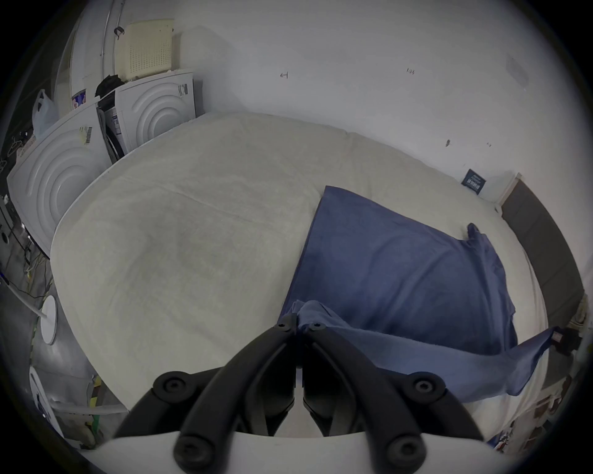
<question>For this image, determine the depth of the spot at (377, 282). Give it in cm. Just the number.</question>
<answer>24.6</answer>
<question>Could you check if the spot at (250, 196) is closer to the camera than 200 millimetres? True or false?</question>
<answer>false</answer>
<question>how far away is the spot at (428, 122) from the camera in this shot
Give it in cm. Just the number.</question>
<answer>62.6</answer>
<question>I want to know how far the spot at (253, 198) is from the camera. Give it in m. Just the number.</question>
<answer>0.330</answer>
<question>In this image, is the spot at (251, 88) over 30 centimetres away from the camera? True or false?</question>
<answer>true</answer>
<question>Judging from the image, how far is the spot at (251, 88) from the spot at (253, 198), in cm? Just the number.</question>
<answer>97.2</answer>
